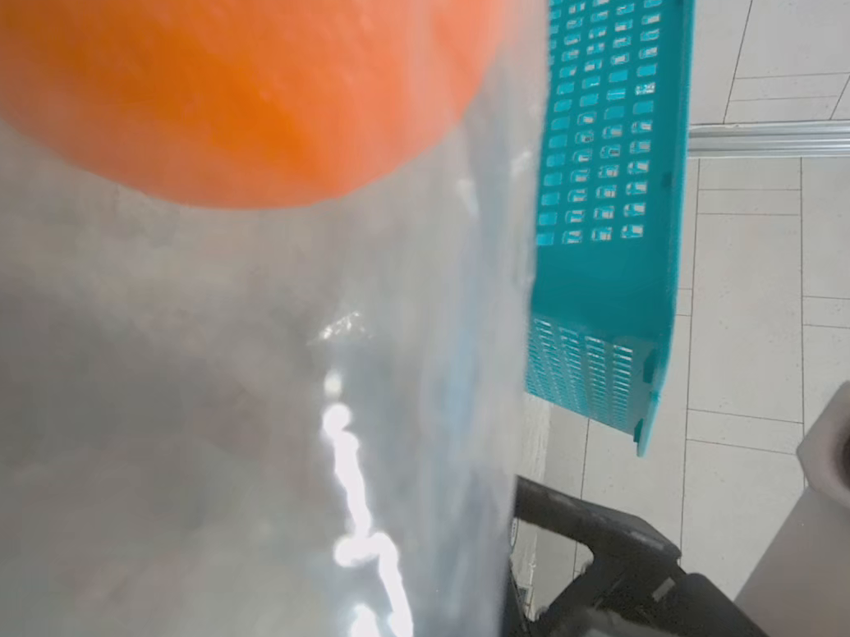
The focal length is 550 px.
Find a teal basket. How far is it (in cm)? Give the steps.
Position in the image: (613, 150)
Edges: (546, 121), (686, 129)
Apparent span = sqrt((686 - 546)^2 + (129 - 121)^2) = 140 px
True span: about 7.0 cm
Depth = focal length * true span / apparent span = 550 * 7.0 / 140 = 27.5 cm
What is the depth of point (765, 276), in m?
0.738
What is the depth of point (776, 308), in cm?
72.3
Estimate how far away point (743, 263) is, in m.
0.752
